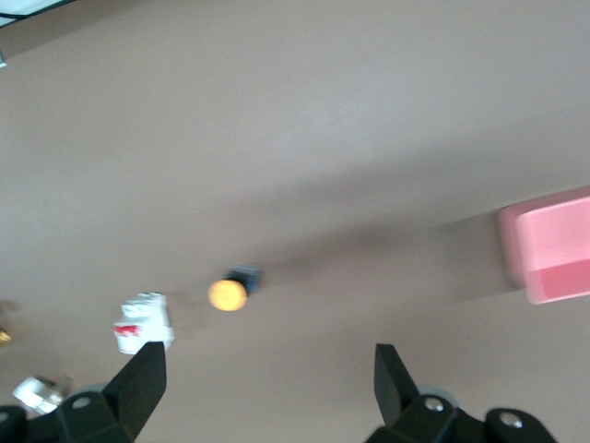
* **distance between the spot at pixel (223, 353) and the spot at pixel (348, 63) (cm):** 44.4
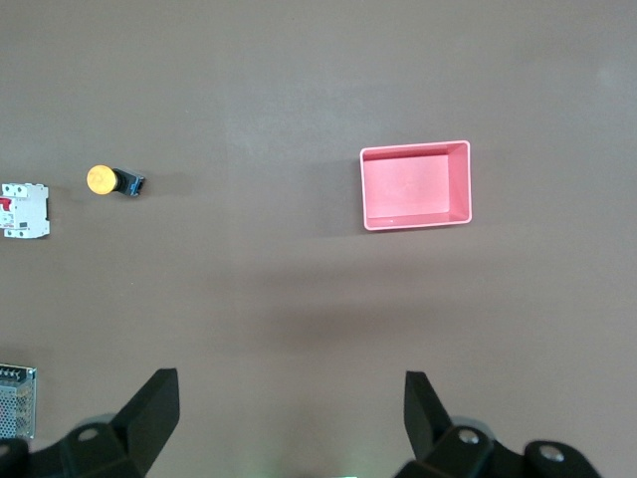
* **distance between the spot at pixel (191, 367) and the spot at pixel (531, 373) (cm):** 55.3
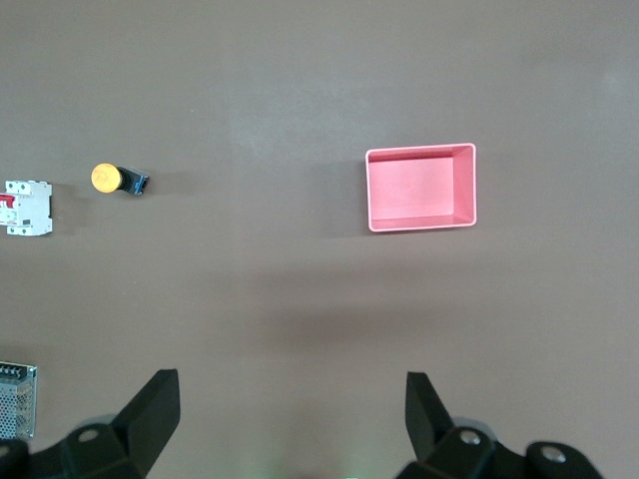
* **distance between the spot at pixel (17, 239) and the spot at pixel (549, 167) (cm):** 82.7
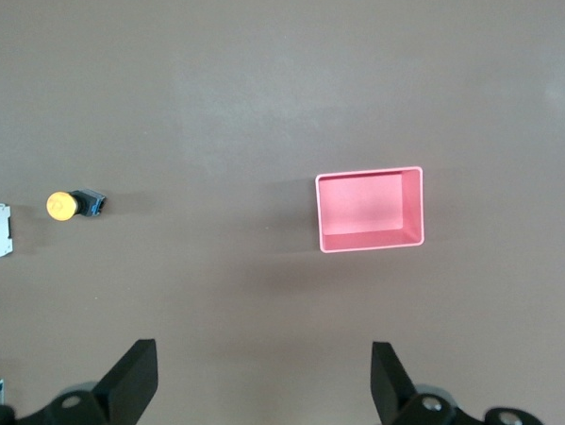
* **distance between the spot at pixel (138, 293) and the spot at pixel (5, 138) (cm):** 30.9
